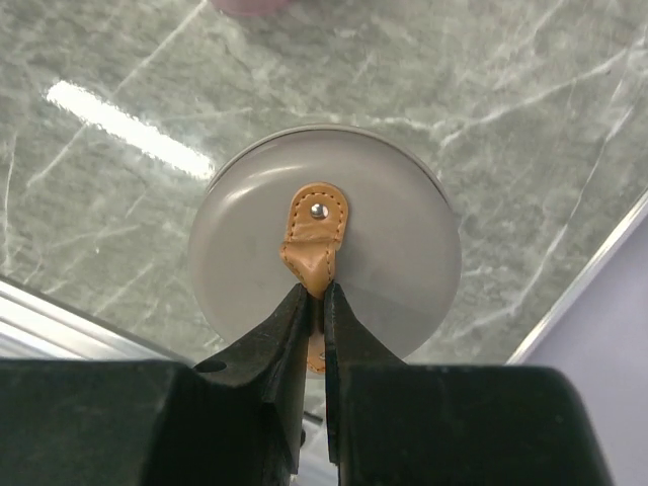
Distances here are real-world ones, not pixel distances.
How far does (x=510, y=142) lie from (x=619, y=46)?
108 millimetres

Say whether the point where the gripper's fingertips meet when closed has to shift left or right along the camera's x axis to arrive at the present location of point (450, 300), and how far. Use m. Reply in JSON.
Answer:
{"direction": "right", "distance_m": 0.050}

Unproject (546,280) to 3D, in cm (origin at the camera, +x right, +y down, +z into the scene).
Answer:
(21.0, 3.9, 38.8)

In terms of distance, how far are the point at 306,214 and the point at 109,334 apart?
1.245ft

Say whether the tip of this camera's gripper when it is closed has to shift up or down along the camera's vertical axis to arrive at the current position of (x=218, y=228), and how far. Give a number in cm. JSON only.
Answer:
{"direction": "up", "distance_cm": 2.3}

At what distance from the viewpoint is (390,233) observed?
5.36 inches

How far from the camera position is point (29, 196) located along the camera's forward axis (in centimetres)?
37.1

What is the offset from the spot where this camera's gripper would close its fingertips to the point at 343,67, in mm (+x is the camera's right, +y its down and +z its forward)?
(15, -162, 180)

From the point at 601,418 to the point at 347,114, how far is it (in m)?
0.348

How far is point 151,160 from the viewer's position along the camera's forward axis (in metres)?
0.358

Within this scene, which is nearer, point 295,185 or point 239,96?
point 295,185

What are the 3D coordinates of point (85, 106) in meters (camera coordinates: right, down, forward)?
(-0.215, -0.117, 0.344)

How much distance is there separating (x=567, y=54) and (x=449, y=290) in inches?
11.31

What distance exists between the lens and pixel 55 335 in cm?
41.9

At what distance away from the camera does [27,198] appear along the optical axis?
0.372m

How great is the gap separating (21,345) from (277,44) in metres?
0.411

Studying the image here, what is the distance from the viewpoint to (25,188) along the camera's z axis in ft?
1.211

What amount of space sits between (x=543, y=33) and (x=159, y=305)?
42.7 centimetres

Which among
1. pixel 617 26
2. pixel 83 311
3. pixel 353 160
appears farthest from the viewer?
pixel 83 311

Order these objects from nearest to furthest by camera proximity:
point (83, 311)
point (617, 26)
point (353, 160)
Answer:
point (353, 160), point (617, 26), point (83, 311)

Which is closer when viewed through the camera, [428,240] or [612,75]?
[428,240]

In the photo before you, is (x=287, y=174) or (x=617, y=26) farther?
(x=617, y=26)

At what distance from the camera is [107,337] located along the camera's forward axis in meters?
0.419

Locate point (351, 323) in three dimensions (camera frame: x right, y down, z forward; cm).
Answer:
(0.5, 2.1, 10.1)

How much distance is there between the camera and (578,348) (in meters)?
0.404

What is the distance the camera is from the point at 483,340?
0.411 metres

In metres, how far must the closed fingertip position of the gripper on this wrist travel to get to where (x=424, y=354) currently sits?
0.305
